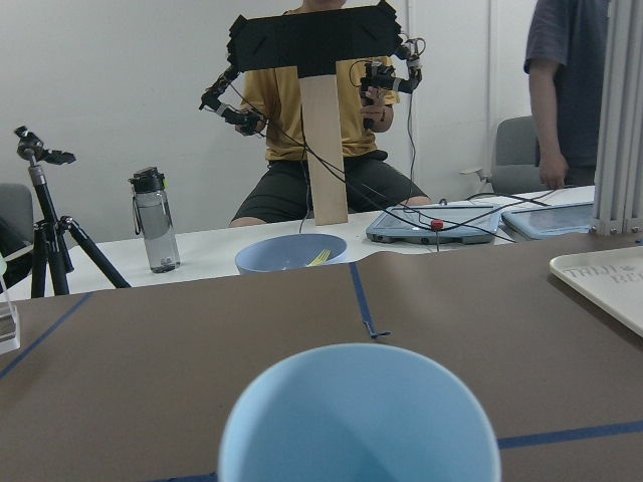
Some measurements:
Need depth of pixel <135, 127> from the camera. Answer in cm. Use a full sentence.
In this image, the depth of pixel <135, 127> is roughly 240.1 cm.
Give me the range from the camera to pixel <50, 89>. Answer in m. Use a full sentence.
The camera sees pixel <50, 89> at a depth of 2.314 m.
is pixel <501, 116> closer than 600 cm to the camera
yes
